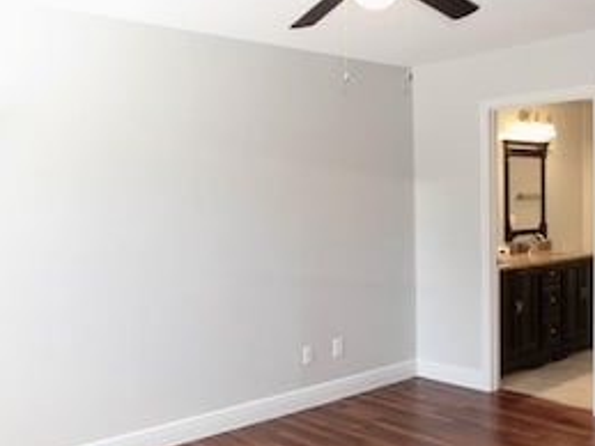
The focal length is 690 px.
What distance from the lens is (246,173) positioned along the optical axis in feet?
14.1

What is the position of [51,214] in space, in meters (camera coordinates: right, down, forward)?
(-1.25, -0.04, 3.47)

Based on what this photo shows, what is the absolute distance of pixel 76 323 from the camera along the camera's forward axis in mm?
3566

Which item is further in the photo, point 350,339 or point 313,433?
point 350,339

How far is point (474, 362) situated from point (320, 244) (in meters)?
1.47

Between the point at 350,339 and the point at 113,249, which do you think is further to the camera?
the point at 350,339

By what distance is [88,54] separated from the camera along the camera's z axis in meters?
3.59

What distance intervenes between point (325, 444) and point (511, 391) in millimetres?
1696

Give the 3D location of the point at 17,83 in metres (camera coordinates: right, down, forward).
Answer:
(-1.38, -0.68, 3.36)

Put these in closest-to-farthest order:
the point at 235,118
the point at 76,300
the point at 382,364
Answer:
1. the point at 76,300
2. the point at 235,118
3. the point at 382,364

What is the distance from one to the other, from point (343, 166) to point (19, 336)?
2449mm

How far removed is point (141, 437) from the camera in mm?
3824

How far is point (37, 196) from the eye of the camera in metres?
3.43

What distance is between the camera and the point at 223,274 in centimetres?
418

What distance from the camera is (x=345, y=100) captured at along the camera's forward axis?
4862 mm

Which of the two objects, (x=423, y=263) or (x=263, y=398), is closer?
(x=263, y=398)

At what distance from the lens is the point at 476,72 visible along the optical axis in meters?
4.91

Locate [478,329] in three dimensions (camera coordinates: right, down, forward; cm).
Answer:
(131, 78, 499)

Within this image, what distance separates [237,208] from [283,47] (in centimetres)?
110

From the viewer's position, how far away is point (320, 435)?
4.11 m

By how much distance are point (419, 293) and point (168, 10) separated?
2933mm

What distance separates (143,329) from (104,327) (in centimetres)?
24

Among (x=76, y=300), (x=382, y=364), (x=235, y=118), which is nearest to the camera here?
(x=76, y=300)
